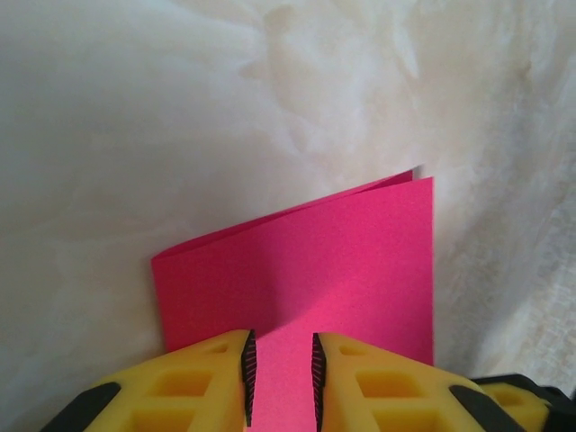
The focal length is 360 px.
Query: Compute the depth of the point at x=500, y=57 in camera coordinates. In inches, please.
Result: The distance from the camera to the point at x=500, y=57 is 5.5 inches.
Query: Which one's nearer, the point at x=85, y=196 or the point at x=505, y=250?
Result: Between the point at x=505, y=250 and the point at x=85, y=196, the nearer to the camera turns out to be the point at x=85, y=196.
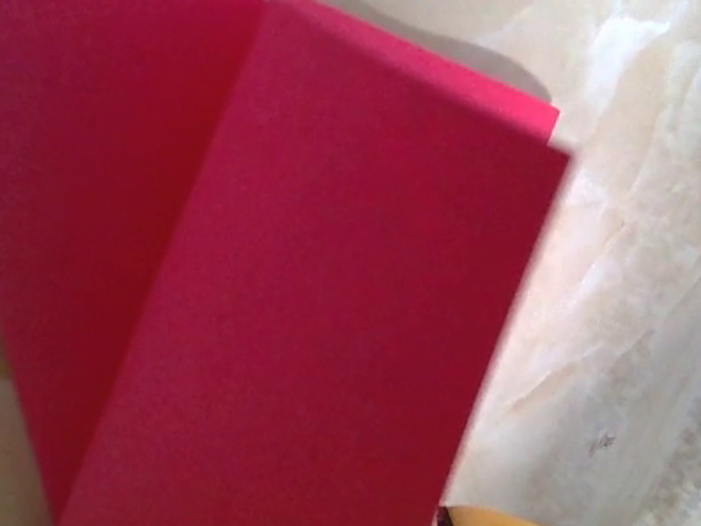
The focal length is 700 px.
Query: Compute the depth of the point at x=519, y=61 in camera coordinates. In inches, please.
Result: The distance from the camera to the point at x=519, y=61 is 3.4 inches.
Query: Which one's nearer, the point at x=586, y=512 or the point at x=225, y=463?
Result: Between the point at x=225, y=463 and the point at x=586, y=512, the nearer to the camera turns out to be the point at x=225, y=463.
